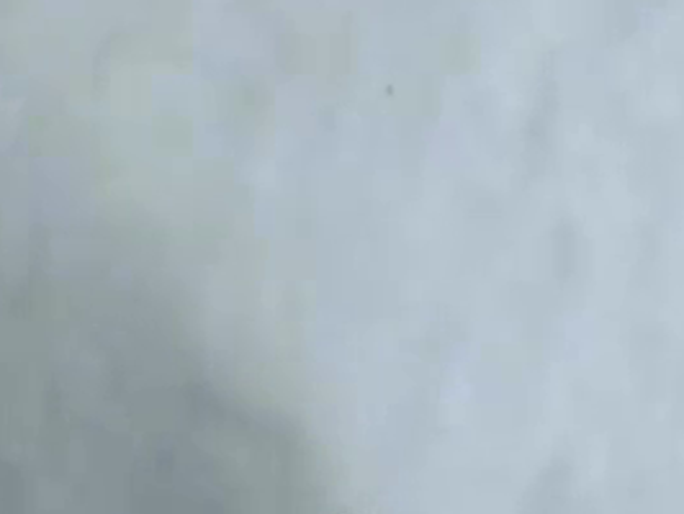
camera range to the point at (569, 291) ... 14.8 centimetres.
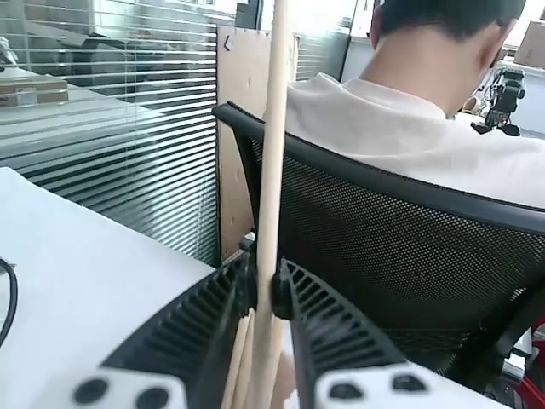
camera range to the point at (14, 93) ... 73.2 centimetres.
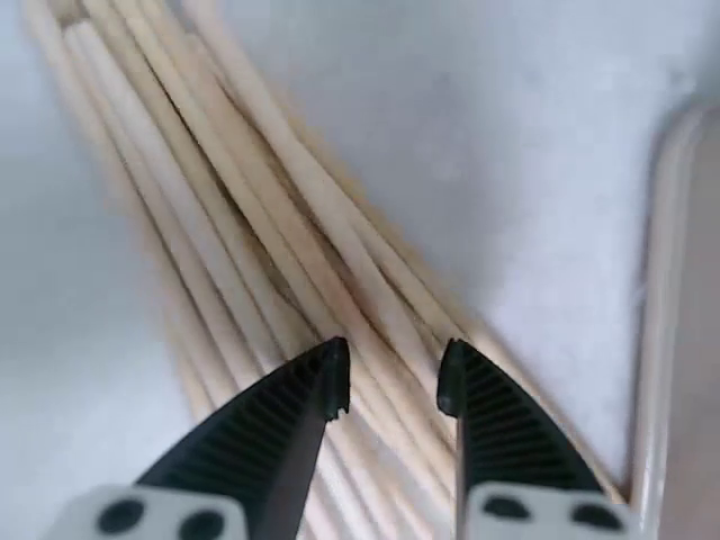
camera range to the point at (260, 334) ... 13.1 centimetres.
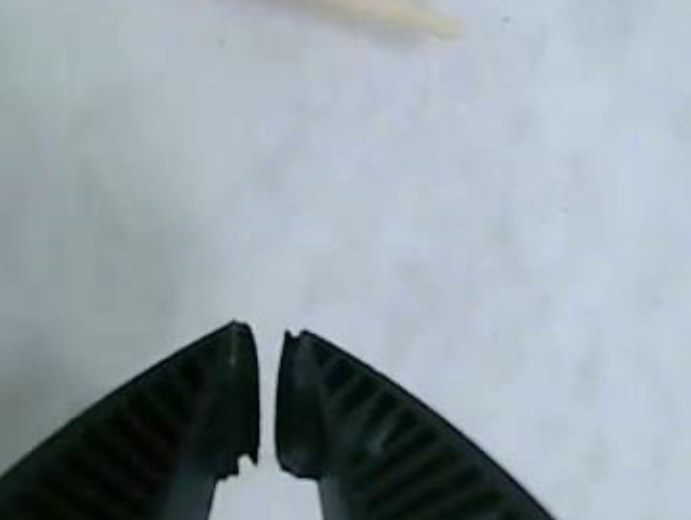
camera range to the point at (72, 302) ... 14.5 centimetres.
